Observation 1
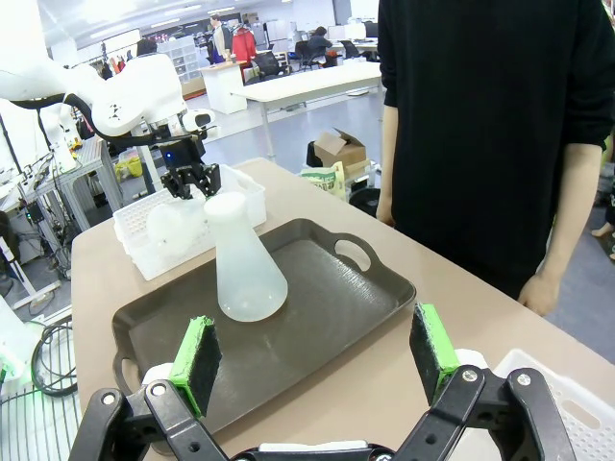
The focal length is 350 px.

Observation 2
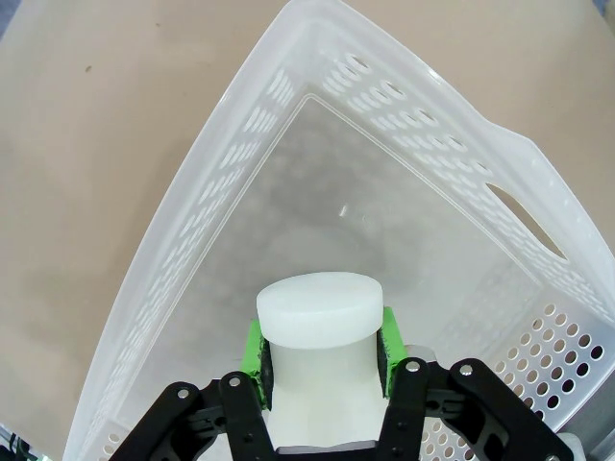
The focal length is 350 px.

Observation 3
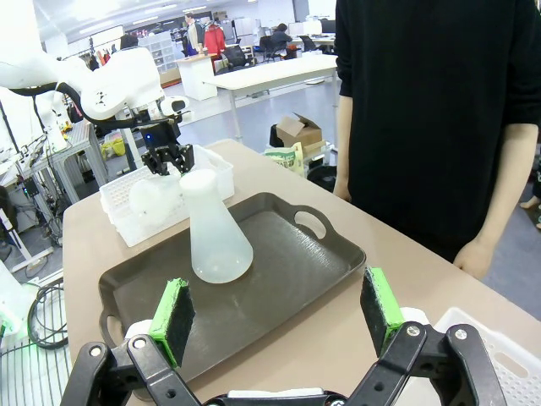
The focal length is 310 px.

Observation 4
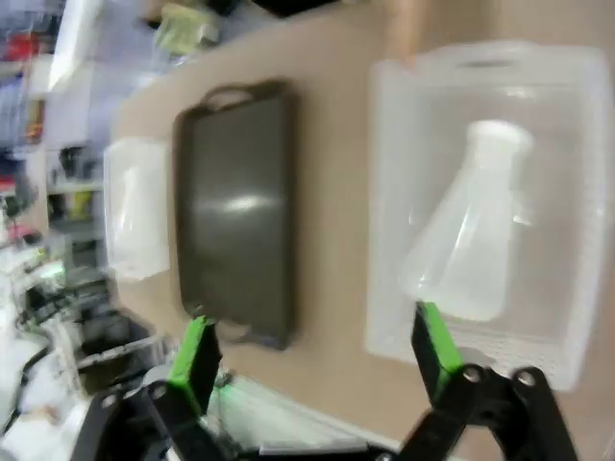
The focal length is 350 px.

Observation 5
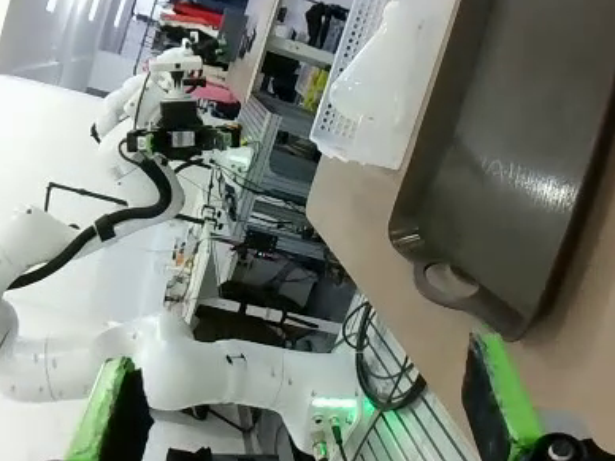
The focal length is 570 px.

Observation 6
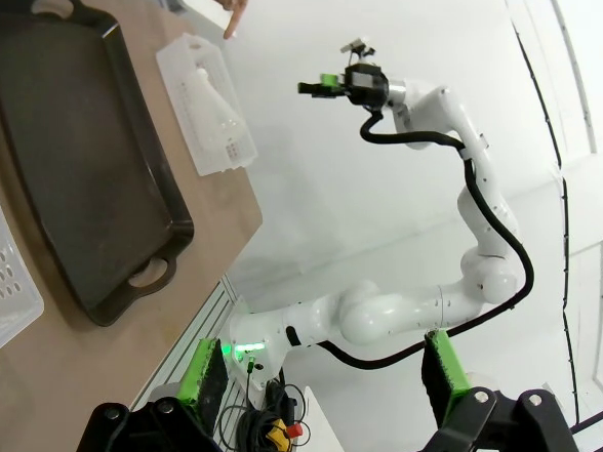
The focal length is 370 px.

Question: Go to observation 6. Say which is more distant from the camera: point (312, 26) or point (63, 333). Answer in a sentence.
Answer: I'd go with point (312, 26).

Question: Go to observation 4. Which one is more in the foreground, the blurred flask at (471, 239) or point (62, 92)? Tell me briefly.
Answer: the blurred flask at (471, 239)

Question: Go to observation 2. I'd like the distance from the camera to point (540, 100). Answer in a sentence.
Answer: It's roughly 14.8 cm from the lens.

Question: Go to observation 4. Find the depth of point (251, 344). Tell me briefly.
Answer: Roughly 54.7 cm.

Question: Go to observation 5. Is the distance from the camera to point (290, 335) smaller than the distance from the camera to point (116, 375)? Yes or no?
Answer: no

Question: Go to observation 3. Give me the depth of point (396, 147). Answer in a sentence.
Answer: That's 50.2 cm.

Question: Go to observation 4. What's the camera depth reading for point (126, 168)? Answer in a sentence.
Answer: It's 77.5 cm away.

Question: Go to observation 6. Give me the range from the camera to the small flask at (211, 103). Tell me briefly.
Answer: Around 66.3 cm.

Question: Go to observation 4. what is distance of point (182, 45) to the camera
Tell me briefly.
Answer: Roughly 176.5 cm from the viewpoint.

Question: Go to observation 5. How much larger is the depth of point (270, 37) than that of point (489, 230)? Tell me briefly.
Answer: by 188.1 cm

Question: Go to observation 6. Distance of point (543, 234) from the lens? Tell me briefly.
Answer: Looks like 161.0 cm.

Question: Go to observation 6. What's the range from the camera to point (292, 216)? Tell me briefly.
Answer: Estimated at 179.0 cm.

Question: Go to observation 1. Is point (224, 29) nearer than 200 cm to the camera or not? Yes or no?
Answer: no

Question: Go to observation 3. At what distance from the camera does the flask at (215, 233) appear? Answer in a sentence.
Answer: That's 43.7 cm.

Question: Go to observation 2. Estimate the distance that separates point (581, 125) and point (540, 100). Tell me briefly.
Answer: About 3.7 cm.

